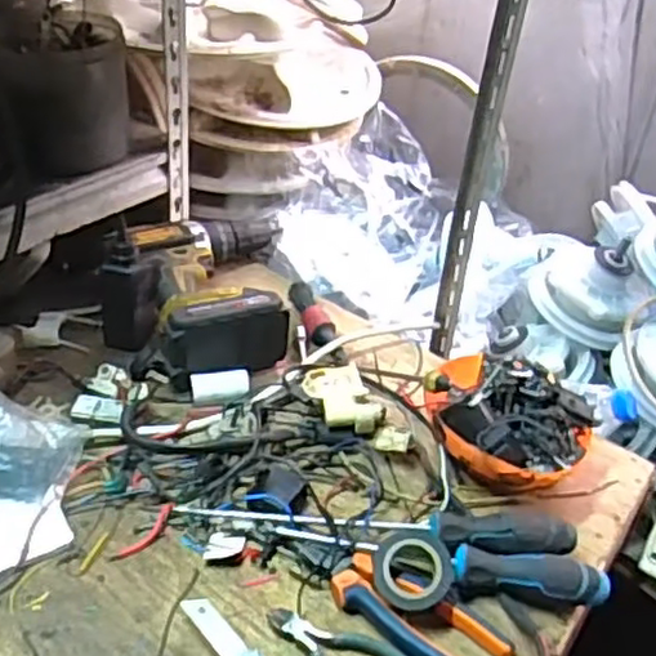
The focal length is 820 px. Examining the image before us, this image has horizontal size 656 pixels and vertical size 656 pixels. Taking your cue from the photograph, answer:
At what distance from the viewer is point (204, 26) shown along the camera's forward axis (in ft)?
3.48

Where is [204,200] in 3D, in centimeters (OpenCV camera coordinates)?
(-16.9, -17.5, 112.4)

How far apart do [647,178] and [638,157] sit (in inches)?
1.36

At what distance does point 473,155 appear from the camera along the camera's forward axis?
2.490 feet

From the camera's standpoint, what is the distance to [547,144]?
4.322 ft

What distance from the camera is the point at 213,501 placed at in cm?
67.9

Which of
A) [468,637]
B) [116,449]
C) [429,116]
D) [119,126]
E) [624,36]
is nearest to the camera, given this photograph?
[468,637]

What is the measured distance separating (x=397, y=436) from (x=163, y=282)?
0.967 ft

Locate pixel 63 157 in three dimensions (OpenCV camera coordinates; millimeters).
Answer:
(-278, -179, 866)

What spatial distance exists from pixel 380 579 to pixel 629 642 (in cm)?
34.8

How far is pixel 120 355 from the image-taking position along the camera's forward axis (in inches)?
32.02

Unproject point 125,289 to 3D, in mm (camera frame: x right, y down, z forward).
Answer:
(-192, -37, 787)

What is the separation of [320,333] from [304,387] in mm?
108

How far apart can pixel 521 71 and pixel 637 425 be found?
0.70 m

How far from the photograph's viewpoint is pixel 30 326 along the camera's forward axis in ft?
2.70

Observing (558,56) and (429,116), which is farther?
(429,116)

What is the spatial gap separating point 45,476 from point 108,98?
42.6 cm

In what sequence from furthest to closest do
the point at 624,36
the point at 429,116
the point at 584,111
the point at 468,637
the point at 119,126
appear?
the point at 429,116 → the point at 584,111 → the point at 624,36 → the point at 119,126 → the point at 468,637

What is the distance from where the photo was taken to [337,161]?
106.2 centimetres

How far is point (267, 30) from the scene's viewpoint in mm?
1047

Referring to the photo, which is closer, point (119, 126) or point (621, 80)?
point (119, 126)

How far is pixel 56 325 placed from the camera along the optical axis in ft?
2.72

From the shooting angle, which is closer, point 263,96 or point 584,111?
point 263,96
